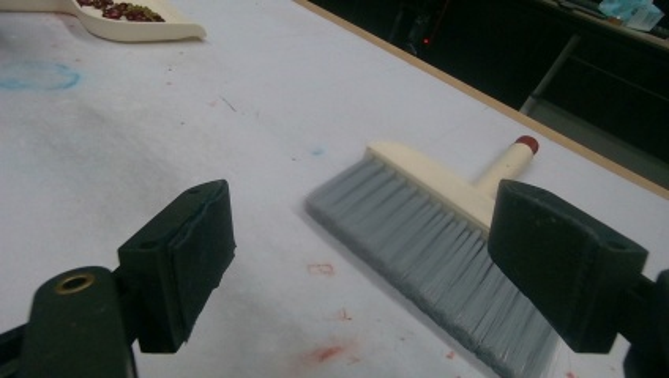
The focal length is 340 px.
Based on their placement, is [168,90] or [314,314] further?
[168,90]

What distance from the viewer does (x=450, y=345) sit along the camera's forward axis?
0.17 m

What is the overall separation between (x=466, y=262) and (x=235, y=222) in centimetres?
13.2

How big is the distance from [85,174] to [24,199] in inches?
1.16

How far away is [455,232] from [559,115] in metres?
1.55

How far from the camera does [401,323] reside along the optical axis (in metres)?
0.17

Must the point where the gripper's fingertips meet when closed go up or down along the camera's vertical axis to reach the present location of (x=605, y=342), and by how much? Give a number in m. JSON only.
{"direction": "down", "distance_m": 0.023}

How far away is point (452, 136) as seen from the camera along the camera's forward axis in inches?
13.25

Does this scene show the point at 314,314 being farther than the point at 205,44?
No

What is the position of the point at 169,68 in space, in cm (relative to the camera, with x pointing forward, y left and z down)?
(29.9, 14.3, -10.7)

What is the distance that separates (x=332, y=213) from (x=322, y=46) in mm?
304

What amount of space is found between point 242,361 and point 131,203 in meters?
0.10

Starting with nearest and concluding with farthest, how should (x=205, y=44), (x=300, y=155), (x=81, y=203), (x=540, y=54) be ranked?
(x=81, y=203)
(x=300, y=155)
(x=205, y=44)
(x=540, y=54)

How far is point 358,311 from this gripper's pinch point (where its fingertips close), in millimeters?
77

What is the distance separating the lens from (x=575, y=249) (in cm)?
7.2

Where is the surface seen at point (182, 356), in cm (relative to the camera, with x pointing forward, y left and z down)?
(13.6, 6.0, 6.7)

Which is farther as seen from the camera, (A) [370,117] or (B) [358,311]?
(A) [370,117]

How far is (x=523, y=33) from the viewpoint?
145.6cm

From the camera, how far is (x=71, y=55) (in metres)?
0.28

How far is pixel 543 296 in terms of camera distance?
80mm

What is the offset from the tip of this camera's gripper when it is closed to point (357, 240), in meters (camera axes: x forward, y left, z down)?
(0.080, -0.005, 0.020)

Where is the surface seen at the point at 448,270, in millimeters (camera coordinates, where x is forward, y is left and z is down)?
(187, -63, 44)

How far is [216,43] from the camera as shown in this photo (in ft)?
1.19

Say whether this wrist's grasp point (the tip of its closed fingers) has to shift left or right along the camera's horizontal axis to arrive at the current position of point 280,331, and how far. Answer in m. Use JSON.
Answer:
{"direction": "left", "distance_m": 0.033}

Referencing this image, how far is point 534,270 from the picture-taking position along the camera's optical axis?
0.08 m

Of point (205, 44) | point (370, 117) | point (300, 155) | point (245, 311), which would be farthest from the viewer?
point (205, 44)

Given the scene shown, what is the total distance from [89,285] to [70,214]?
5.57 inches
